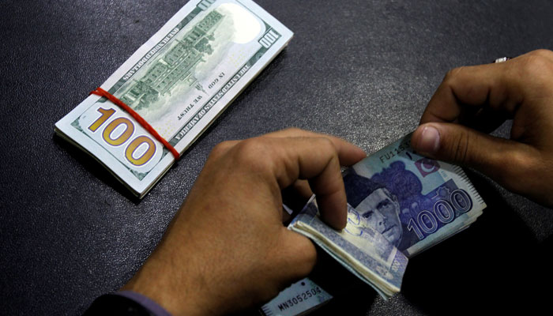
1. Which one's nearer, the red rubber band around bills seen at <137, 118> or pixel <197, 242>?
pixel <197, 242>
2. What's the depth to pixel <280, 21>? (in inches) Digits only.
16.2
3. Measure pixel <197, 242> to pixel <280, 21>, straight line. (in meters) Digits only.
0.187
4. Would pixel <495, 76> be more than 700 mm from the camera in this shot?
No.
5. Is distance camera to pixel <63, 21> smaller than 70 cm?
Yes.
